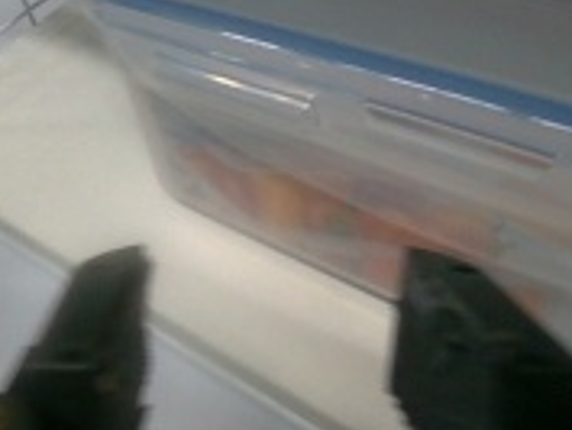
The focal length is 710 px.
Input: Compute the depth difference, the surface at <105, 56> minus the surface at <205, 124>.
Output: Behind the surface at <205, 124>, at a greater camera distance, sits the surface at <105, 56>, by 97 mm.
Input: i need the depth for the surface at <276, 263>
Output: The camera is separated from the surface at <276, 263> by 185 mm.
Input: Is the surface at <321, 108> in excess of 85 mm from the lens? Reply YES or NO.
Output: YES.
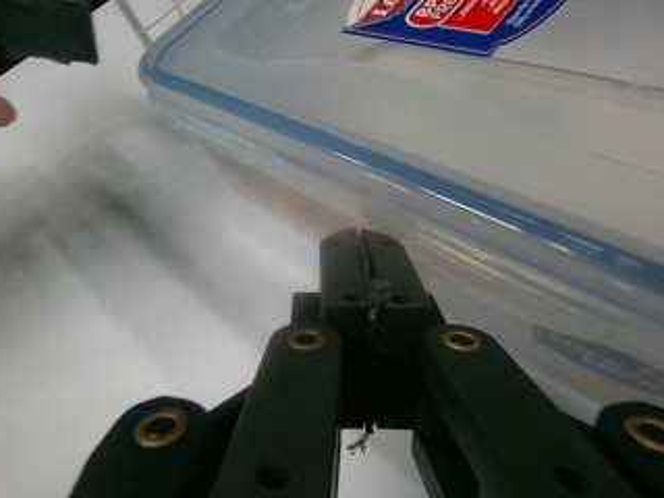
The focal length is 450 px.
Input: Compute the depth difference, the surface at <94, 152> minus the surface at <90, 46>.
Output: Behind the surface at <90, 46>, at a greater camera distance, sits the surface at <94, 152>, by 100 mm.
Input: i need the depth for the surface at <127, 401>
Output: The camera is separated from the surface at <127, 401> by 171 mm.
Input: Is the surface at <351, 455> in excess of 90 mm from the lens? Reply YES or NO.
Output: YES.
